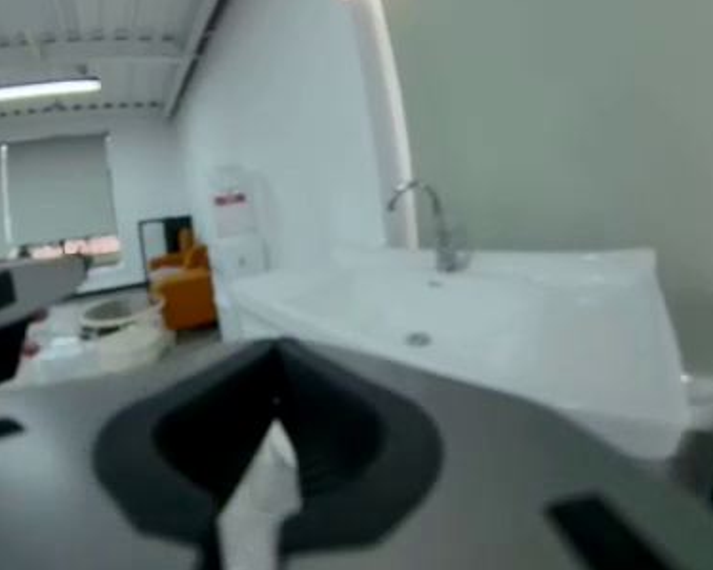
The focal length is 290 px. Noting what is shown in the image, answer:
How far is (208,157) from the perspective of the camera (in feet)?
7.601

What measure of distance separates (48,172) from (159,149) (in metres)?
1.741

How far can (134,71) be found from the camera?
2.018 metres

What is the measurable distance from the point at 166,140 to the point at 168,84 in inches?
38.62

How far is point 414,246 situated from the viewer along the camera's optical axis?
1.120 m

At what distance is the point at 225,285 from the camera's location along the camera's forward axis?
1.625 metres

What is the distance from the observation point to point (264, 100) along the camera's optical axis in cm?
134.7

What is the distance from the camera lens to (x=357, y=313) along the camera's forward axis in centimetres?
79.3

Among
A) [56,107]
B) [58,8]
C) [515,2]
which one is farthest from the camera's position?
[56,107]

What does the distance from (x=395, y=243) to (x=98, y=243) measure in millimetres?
4342

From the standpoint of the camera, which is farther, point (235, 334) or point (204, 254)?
point (204, 254)

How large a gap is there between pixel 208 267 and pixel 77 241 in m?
2.603

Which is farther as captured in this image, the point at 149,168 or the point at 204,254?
the point at 149,168

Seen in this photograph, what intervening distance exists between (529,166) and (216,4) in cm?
263.0

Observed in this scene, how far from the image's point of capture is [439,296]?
2.582 feet

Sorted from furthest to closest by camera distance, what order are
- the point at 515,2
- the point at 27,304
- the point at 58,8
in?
the point at 58,8 → the point at 515,2 → the point at 27,304

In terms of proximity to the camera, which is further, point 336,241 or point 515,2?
point 336,241

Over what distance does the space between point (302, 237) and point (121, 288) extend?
12.377 feet

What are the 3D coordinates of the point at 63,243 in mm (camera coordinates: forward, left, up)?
(2753, 4072, 305)

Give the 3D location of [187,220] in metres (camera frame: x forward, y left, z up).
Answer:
(3.418, 2.291, 0.804)

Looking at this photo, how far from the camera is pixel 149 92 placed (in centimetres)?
262.4

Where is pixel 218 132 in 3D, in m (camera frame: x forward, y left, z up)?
(1.984, 1.139, 1.261)

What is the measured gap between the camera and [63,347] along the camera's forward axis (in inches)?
70.66
